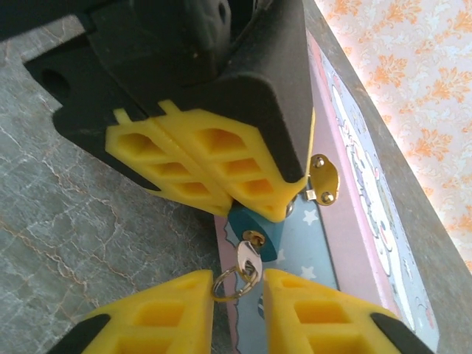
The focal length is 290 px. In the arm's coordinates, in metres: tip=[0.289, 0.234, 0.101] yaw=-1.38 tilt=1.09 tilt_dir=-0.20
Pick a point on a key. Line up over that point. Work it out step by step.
Key: at (248, 259)
Spot straight below the gripper: (240, 283)
Gap right in the picture ≈ 0.000 m
Gap up in the picture ≈ 0.007 m
Picture right, in the arm's axes = (cos(yaw), sin(yaw)) = (cos(-1.38), sin(-1.38)) = (0.190, -0.982)
Picture up, in the arm's axes = (-sin(yaw), cos(yaw)) = (0.982, 0.190)
Move = gap right × picture right + gap up × picture up = 0.000 × (0.190, -0.982) + 0.007 × (0.982, 0.190) = (0.007, 0.001) m
Target = tip + move = (0.289, 0.234) + (0.007, 0.001) = (0.296, 0.235) m
Length of the move = √(0.007² + 0.001²) = 0.007 m
Already lined up (within 0.02 m)? 0.007 < 0.02, so yes
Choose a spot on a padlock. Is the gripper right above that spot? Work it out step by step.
Padlock: at (254, 223)
Spot straight below the gripper: (240, 283)
Gap right in the picture ≈ -0.001 m
Gap up in the picture ≈ 0.018 m
Picture right, in the arm's axes = (cos(yaw), sin(yaw)) = (cos(-1.38), sin(-1.38)) = (0.190, -0.982)
Picture up, in the arm's axes = (-sin(yaw), cos(yaw)) = (0.982, 0.190)
Move = gap right × picture right + gap up × picture up = -0.001 × (0.190, -0.982) + 0.018 × (0.982, 0.190) = (0.017, 0.004) m
Target = tip + move = (0.289, 0.234) + (0.017, 0.004) = (0.306, 0.238) m
Length of the move = √(0.017² + 0.004²) = 0.017 m
Lined up (within 0.02 m)? 0.017 < 0.02, so yes
